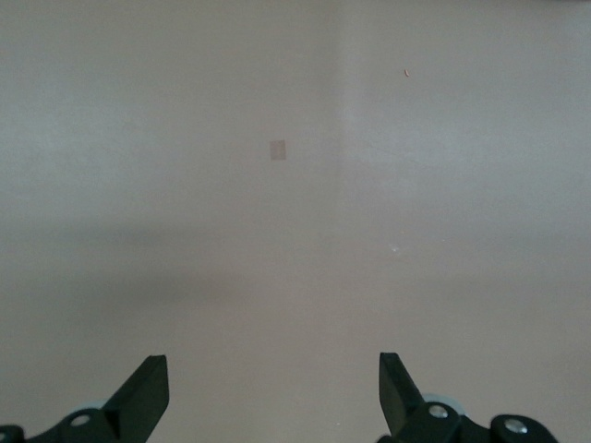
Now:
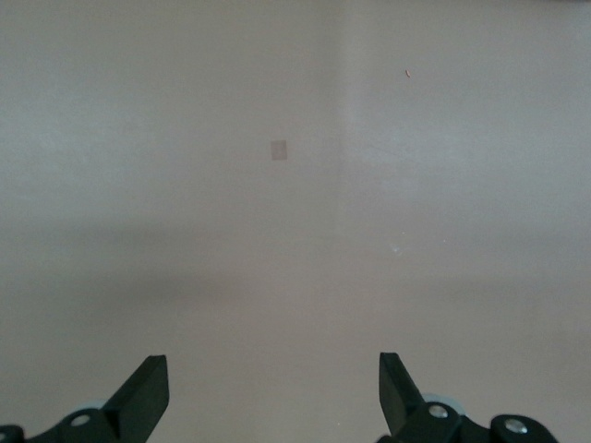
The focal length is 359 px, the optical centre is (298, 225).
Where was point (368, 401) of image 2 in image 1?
[368, 401]
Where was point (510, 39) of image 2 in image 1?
[508, 38]
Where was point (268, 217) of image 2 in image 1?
[267, 217]
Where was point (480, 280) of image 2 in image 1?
[480, 279]
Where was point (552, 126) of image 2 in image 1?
[551, 126]
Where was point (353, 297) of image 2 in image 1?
[352, 297]
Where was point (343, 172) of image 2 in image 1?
[342, 171]
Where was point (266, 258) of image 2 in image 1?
[265, 258]
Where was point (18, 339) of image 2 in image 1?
[17, 339]
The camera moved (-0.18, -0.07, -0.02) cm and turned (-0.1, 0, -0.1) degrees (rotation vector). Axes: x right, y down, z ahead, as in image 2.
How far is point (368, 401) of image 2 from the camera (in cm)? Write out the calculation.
Match in image 1: (368, 401)
Lens distortion: small
With the camera's turn undone = (368, 401) rotated by (0.1, 0, 0.1) degrees = (368, 400)
Disparity in y = 400 − 401 = -1 px, too small to triangulate
Depth ≈ 61.6 cm
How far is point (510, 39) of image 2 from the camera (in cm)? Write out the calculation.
Match in image 1: (508, 38)
Lens distortion: small
With the camera's turn undone = (508, 38) rotated by (0.1, 0, 0.1) degrees = (509, 38)
Disparity in x = 509 − 510 = -1 px, too small to triangulate
Depth ≈ 55.1 cm
